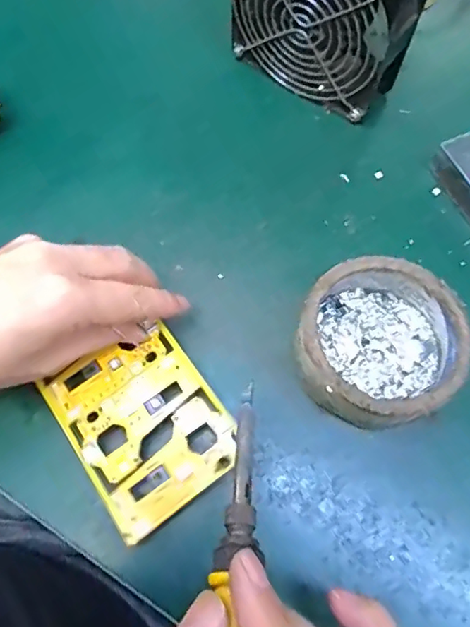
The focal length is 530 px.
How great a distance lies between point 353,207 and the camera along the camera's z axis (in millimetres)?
366

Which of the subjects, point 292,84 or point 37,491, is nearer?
point 37,491

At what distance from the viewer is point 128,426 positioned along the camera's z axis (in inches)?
11.73

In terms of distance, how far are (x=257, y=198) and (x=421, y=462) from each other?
189mm

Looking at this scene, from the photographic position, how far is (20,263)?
24.0cm

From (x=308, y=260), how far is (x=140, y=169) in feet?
0.456

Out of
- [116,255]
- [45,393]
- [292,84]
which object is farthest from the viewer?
[292,84]

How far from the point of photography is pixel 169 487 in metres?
0.288

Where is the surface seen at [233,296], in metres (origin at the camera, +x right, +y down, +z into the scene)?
(-0.002, -0.012, 0.344)

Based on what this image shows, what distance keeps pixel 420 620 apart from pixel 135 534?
5.73 inches

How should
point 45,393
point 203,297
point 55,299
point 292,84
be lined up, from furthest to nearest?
1. point 292,84
2. point 203,297
3. point 45,393
4. point 55,299

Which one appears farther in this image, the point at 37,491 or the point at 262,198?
the point at 262,198

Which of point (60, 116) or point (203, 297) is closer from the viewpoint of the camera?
point (203, 297)

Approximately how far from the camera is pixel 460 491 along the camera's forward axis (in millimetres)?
312

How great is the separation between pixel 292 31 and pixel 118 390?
0.258m

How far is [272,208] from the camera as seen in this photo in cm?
36.5

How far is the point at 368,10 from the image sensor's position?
30.5cm

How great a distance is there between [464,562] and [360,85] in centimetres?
28.2

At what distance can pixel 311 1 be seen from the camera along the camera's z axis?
323mm

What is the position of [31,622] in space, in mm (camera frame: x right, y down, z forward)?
(-143, 212, 381)

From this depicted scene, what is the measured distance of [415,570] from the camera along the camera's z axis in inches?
11.63

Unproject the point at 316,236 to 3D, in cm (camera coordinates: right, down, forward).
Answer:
(5.3, -5.3, 35.9)

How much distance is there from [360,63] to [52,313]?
24.9cm
